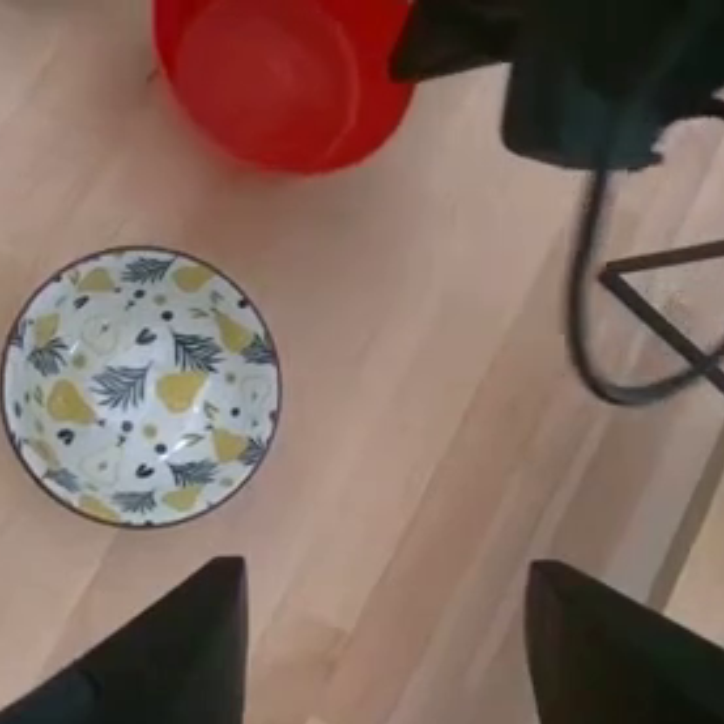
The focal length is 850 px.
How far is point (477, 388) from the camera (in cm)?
49.2
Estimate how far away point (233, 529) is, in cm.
43.8
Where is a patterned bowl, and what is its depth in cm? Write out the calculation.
Location: (142, 362)
Endpoints: (141, 249), (141, 526)
Span in pixels = 526 - 249 = 277 px
Physical span: about 11.9 cm
Distance = focal length * physical span / span in pixels = 850 * 11.9 / 277 = 36.5 cm
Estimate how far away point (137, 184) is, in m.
0.410
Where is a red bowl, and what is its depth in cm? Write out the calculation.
Location: (275, 64)
Endpoints: (171, 86), (409, 86)
Span in pixels = 409 - 171 = 238 px
Physical span: about 11.0 cm
Distance = focal length * physical span / span in pixels = 850 * 11.0 / 238 = 39.3 cm
